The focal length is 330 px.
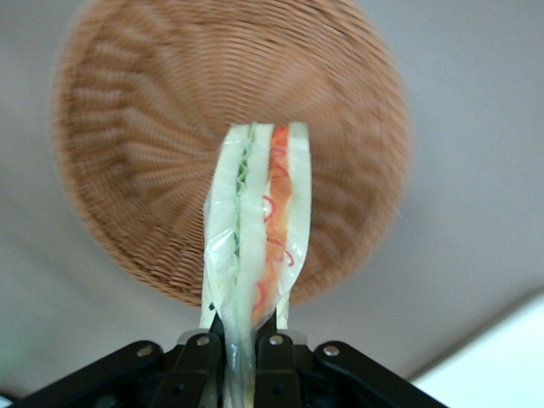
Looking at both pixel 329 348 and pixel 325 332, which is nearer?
pixel 329 348

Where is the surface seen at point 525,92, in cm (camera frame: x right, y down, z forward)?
(20.3, -9.4, 26.5)

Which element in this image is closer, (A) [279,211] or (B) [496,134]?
(A) [279,211]

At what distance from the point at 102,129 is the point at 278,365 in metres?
0.287

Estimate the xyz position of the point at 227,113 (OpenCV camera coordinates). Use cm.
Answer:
(-4.3, -8.6, 29.9)

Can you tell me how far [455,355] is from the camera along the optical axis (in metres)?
0.353

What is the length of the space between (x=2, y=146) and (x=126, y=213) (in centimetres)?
16.7

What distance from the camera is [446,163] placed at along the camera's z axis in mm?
292

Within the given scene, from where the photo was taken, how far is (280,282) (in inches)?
5.36

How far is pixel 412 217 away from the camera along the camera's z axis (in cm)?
31.2

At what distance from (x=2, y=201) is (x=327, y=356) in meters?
0.434

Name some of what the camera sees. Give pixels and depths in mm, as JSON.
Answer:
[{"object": "sandwich", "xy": [257, 229], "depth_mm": 142}]

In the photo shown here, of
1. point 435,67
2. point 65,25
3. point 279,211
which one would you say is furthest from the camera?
point 65,25

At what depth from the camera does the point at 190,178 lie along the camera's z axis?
32.1 centimetres

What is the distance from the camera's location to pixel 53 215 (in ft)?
1.231

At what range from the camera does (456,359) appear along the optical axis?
13.99 inches

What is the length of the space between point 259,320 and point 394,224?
0.740 ft

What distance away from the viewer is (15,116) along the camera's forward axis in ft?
1.120
